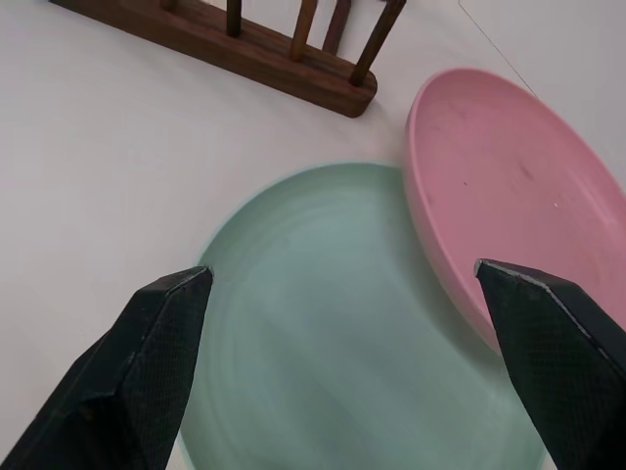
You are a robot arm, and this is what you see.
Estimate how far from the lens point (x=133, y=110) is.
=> About 8.0 inches.
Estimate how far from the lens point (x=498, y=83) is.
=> About 9.8 inches.
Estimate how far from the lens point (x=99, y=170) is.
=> About 7.4 inches.
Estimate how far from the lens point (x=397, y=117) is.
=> About 9.7 inches.
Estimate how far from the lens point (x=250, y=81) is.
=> About 9.0 inches.
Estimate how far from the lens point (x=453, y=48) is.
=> About 11.4 inches.
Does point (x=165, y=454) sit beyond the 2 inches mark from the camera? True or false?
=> True.
